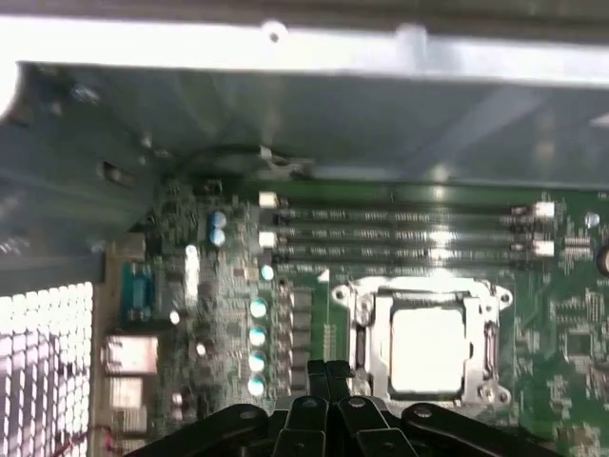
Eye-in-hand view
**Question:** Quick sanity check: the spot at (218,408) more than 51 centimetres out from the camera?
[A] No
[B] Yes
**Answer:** A

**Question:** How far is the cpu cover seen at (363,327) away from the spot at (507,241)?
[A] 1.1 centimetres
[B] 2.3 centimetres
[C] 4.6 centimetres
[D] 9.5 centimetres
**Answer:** D

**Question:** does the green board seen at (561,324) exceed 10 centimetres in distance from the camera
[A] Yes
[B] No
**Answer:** A

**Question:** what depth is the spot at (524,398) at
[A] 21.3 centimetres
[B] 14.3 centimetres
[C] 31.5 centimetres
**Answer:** A

